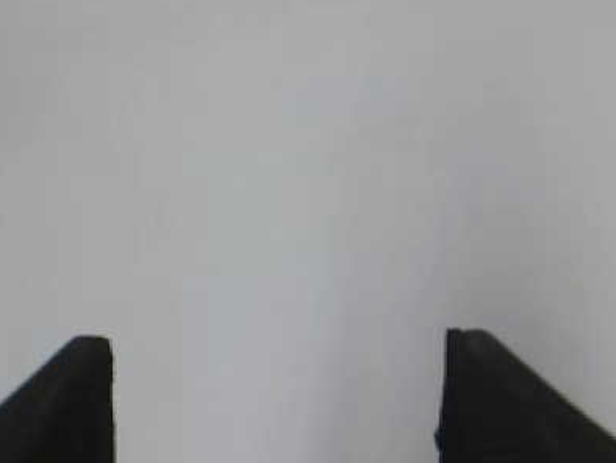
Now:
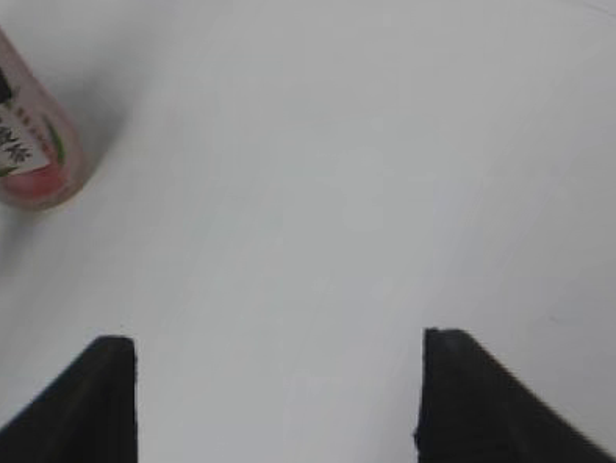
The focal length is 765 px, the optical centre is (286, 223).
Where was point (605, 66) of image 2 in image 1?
out of view
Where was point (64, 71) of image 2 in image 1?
out of view
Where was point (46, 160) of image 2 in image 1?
out of view
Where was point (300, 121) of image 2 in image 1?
[81, 42]
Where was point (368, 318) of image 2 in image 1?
[184, 193]
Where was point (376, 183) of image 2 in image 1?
[164, 79]
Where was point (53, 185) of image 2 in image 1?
out of view
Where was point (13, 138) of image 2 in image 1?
out of view
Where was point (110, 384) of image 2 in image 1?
on the gripper
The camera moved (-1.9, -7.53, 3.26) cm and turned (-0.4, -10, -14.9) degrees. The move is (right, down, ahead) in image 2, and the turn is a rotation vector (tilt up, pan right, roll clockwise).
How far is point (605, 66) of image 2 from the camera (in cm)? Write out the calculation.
In image 1: out of view, so can't triangulate
Depth ≈ 45.8 cm
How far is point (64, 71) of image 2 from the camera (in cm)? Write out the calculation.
In image 1: out of view, so can't triangulate
Depth ≈ 50.5 cm
